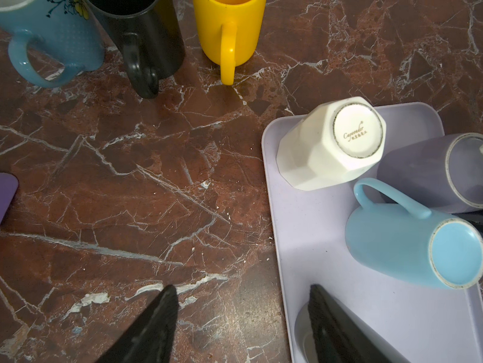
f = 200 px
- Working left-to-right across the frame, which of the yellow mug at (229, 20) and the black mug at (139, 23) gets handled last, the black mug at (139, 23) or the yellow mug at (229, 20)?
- The yellow mug.
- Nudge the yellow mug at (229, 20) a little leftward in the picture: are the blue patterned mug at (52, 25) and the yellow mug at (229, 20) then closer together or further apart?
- Closer together.
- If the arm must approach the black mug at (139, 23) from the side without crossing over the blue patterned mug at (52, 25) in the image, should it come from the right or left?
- Right.
